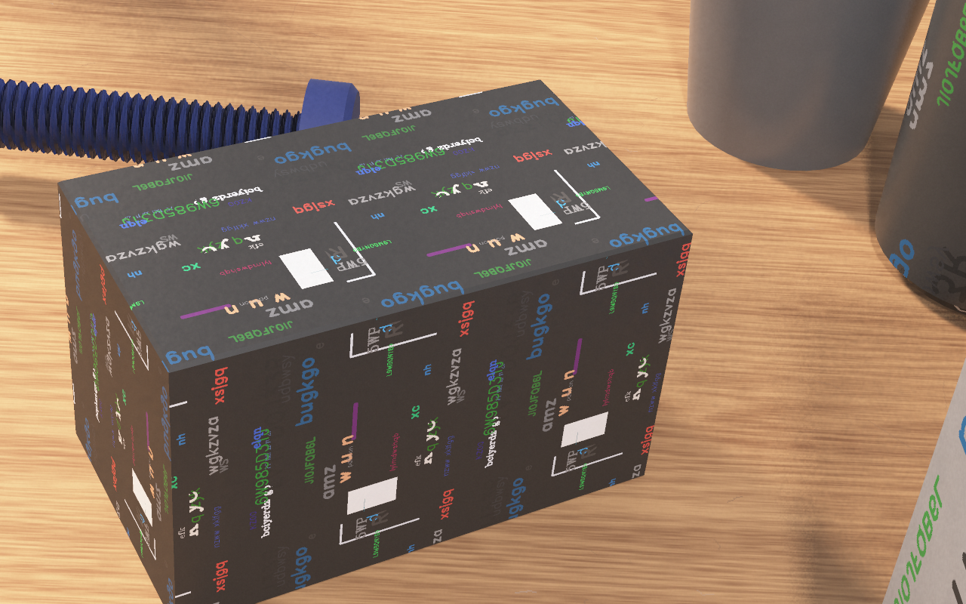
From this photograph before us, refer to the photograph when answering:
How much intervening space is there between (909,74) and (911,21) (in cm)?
8.1

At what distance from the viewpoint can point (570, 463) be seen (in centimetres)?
41.1

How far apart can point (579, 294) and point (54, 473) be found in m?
0.132

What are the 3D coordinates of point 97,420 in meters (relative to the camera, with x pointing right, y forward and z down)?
(-0.086, 0.398, 0.027)

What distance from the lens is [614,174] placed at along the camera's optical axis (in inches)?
15.64

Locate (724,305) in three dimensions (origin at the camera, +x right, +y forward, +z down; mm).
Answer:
(66, 485, 1)

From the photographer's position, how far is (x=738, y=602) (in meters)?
0.400

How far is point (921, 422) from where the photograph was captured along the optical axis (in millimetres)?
454

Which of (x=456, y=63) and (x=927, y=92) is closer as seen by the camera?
(x=927, y=92)

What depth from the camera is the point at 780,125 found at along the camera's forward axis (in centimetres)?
52.8

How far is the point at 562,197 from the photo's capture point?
0.388 m

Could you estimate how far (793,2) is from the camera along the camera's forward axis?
0.497 m

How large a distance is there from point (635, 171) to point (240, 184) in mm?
180

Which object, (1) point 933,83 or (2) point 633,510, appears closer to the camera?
(2) point 633,510

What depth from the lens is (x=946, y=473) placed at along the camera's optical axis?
0.943 feet

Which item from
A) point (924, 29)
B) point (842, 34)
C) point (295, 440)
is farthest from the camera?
point (924, 29)

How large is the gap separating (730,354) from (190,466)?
171mm
